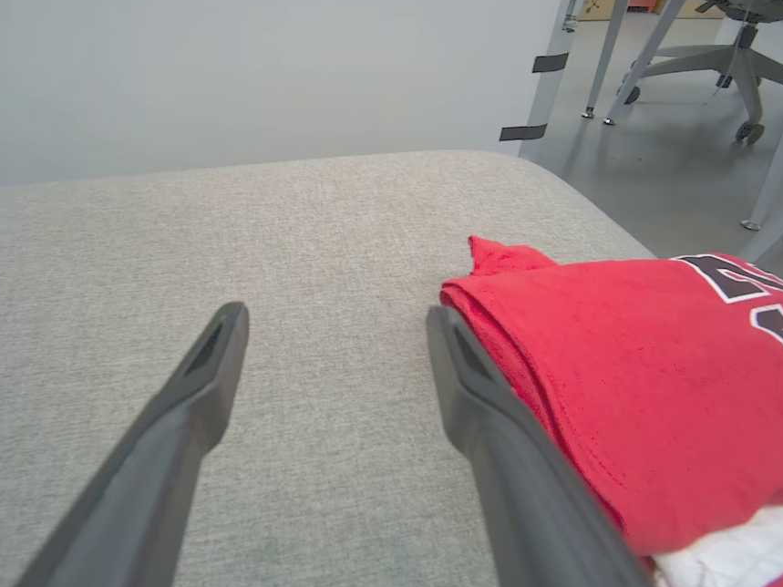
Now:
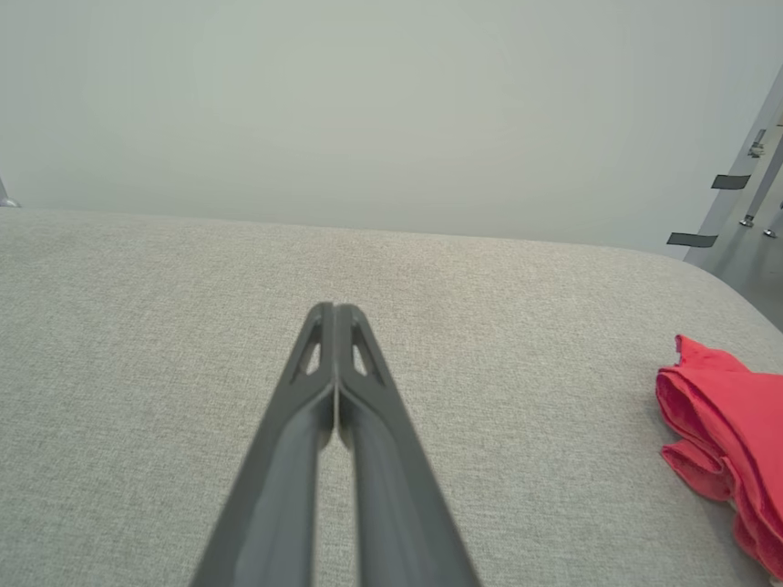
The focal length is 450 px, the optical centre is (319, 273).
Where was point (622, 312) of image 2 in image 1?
[425, 219]
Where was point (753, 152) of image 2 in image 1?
[567, 26]
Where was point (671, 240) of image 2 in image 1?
[503, 135]
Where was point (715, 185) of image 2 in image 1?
[535, 69]
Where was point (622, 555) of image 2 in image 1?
[388, 557]
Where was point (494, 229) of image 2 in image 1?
[323, 153]
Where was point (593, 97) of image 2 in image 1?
out of view
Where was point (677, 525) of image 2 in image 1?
[465, 490]
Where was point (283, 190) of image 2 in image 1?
[68, 145]
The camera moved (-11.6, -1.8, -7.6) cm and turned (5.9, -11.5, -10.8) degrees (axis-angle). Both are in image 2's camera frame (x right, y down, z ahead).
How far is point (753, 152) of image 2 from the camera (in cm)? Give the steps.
Same point in image 1: (567, 26)
Lens distortion: too large to triangulate
Depth ≈ 57.0 cm
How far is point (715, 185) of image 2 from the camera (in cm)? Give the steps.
Same point in image 1: (535, 69)
Lens distortion: too large to triangulate
Depth ≈ 60.4 cm
